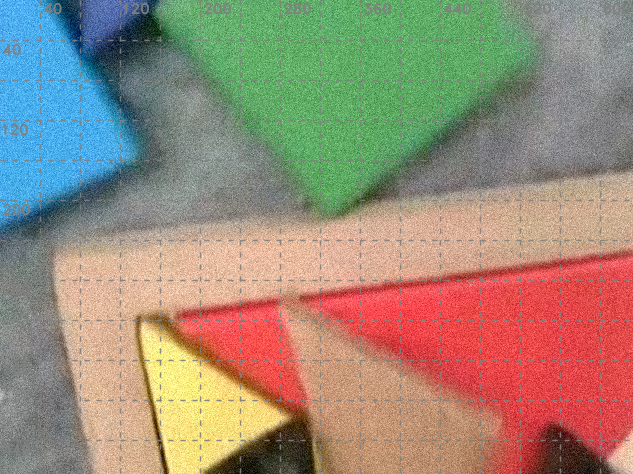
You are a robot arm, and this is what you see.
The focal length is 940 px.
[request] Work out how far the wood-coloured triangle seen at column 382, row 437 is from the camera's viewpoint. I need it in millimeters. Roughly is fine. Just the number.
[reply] 137
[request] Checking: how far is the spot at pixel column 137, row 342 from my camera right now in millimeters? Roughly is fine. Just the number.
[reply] 135
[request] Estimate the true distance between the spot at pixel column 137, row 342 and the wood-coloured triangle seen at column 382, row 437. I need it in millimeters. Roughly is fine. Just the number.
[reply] 38
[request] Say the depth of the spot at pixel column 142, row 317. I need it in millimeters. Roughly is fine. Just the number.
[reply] 134
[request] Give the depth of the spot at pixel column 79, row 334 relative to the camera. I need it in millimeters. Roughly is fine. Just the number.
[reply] 132
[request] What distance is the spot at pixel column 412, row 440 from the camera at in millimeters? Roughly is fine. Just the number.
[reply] 136
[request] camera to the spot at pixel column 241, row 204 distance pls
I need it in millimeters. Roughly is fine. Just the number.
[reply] 140
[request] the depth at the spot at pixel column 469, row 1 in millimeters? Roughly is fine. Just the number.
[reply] 126
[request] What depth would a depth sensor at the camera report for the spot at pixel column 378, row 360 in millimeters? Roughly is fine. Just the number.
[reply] 136
